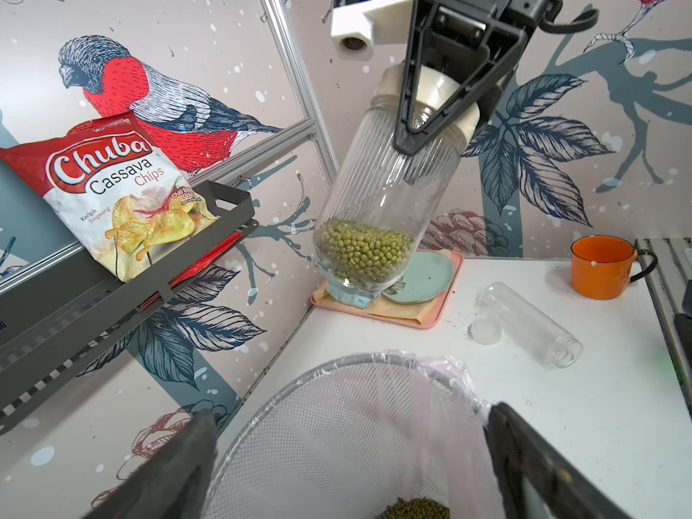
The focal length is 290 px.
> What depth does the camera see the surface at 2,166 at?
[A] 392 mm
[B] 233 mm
A
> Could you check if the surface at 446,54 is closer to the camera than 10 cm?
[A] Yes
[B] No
B
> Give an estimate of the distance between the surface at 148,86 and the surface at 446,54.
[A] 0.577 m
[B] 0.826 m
A
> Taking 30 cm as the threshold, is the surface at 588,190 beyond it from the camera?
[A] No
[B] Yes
B
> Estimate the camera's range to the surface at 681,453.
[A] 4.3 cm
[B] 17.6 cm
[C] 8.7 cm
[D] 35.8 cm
D
